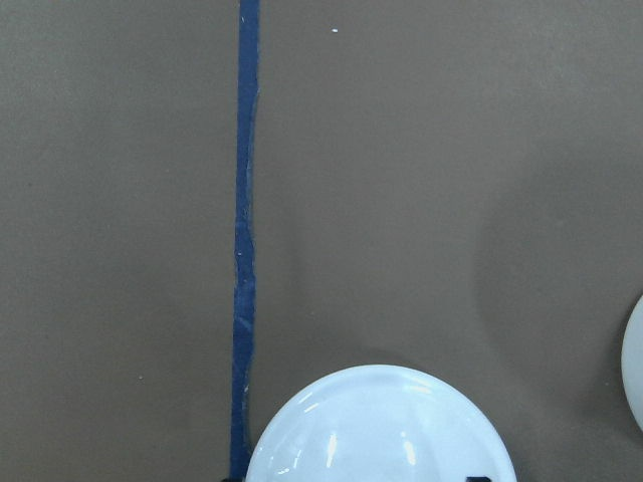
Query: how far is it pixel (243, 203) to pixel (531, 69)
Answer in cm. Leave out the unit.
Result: 14.6
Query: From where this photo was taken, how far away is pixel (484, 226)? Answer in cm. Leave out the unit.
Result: 20.7
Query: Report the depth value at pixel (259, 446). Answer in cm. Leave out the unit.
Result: 19.2
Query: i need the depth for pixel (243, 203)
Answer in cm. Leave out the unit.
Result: 21.0
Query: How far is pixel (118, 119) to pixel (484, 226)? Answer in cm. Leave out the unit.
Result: 17.4
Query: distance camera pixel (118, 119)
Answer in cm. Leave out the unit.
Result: 21.6
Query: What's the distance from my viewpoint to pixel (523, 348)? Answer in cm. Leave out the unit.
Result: 20.1
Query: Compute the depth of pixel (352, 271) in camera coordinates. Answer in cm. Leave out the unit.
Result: 20.6
